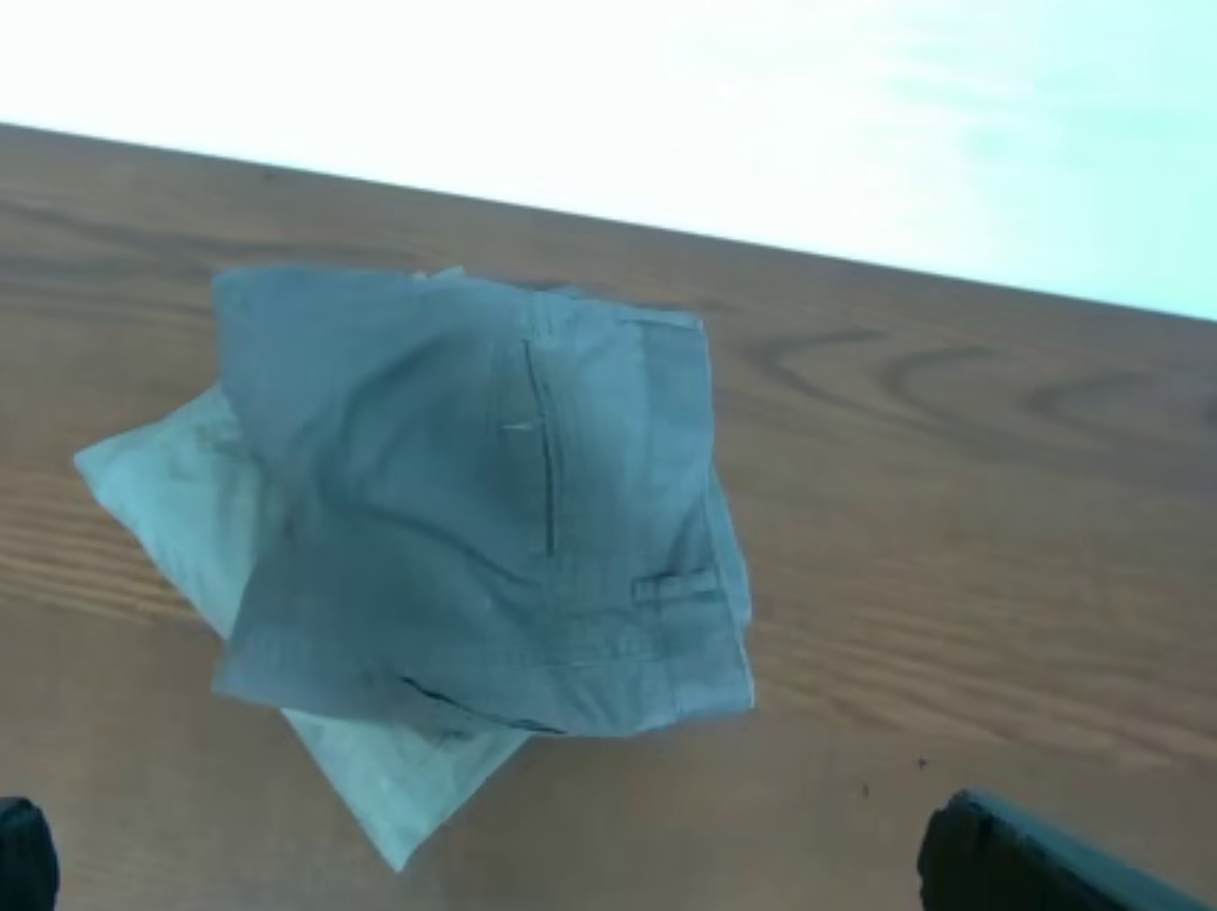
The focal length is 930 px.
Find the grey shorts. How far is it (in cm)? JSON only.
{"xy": [501, 572], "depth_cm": 43.9}
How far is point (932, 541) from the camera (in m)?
0.578
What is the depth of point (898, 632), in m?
0.545
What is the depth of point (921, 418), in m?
0.621
